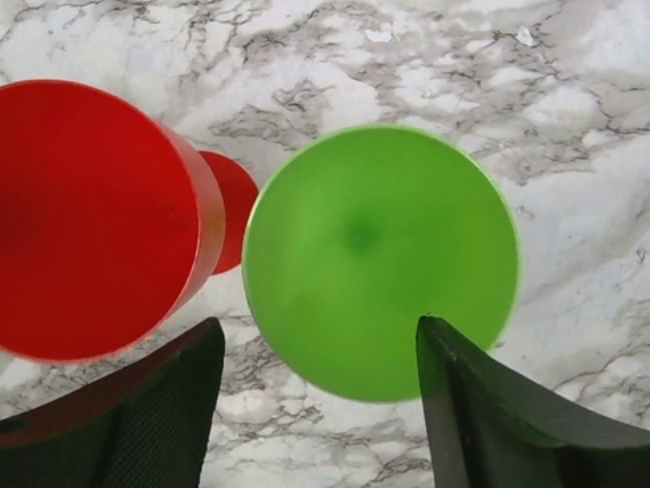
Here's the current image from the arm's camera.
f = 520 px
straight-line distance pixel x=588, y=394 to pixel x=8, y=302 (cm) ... 32.3
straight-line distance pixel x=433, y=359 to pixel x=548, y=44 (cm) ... 25.4
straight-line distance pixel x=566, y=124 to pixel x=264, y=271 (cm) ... 23.5
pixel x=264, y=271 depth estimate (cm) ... 16.1
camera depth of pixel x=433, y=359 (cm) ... 12.4
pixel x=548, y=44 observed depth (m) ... 0.305
